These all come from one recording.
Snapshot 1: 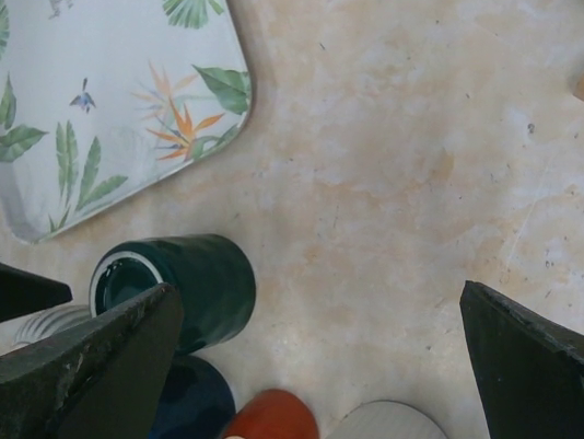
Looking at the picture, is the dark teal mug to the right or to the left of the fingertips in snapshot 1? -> Left
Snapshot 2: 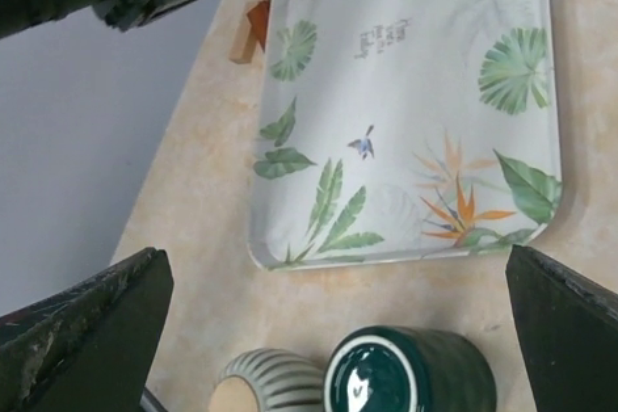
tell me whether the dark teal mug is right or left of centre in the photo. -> Right
